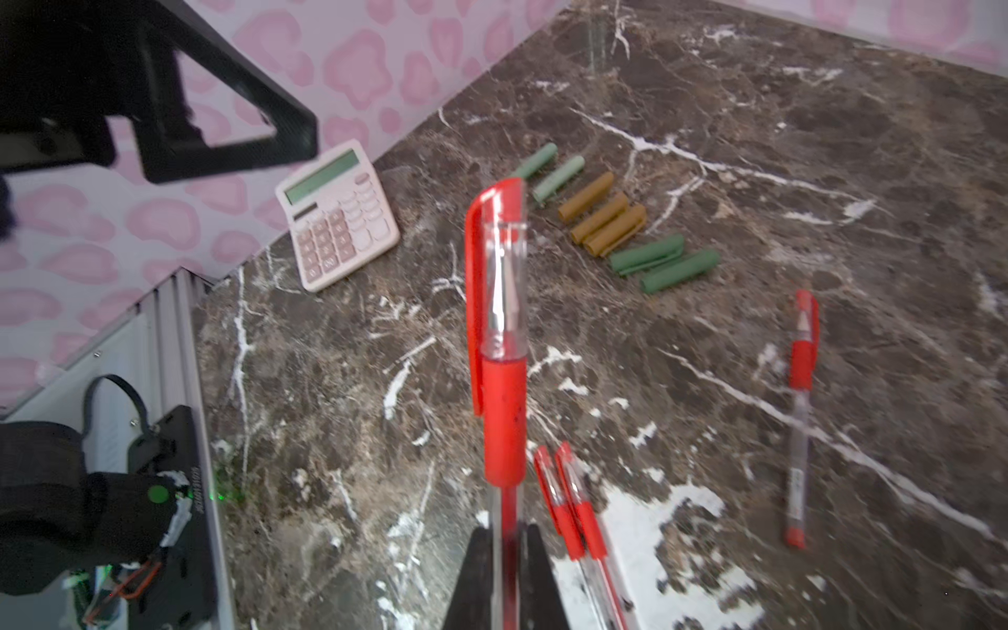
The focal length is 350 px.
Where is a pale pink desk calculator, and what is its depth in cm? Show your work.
Location: (337, 213)
Endpoints: (291, 238), (383, 189)
Size in pixels = √((383 - 291)² + (238 - 189)²) = 104 px
Actual size ≈ 12.0 cm
Depth = focal length · actual size / size in pixels = 350 · 12.0 / 104 = 40.4 cm
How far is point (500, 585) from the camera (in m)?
0.08
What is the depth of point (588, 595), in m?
0.21
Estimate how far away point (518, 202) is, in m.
0.08
